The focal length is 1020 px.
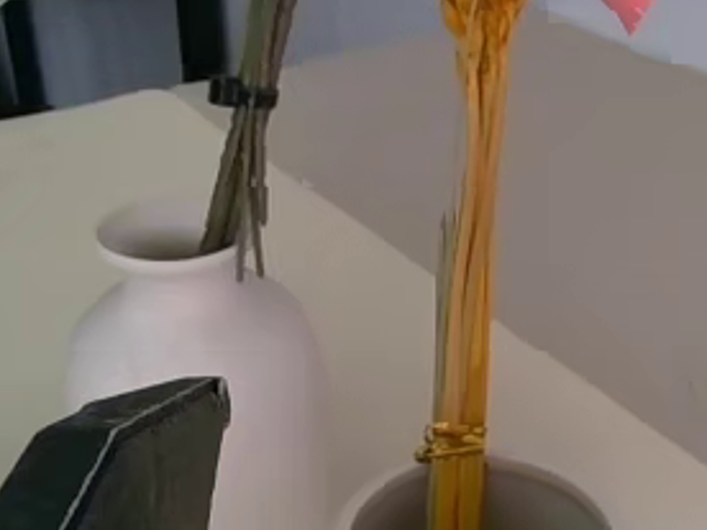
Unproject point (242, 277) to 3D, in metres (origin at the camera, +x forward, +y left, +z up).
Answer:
(0.291, 0.031, -0.004)

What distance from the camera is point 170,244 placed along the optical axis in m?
0.301

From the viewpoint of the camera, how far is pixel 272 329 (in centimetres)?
29.3

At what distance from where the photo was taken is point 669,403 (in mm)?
447

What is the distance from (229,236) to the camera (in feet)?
0.954

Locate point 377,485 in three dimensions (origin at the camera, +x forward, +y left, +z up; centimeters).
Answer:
(20.2, -0.5, -4.4)

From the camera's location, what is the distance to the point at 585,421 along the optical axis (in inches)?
17.18

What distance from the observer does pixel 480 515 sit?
205mm

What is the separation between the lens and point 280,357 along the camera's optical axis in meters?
0.293

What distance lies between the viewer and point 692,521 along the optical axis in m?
0.379

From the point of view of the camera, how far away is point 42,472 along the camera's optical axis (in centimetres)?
7.5

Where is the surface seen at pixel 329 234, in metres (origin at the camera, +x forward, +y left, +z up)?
(0.595, 0.013, 0.018)
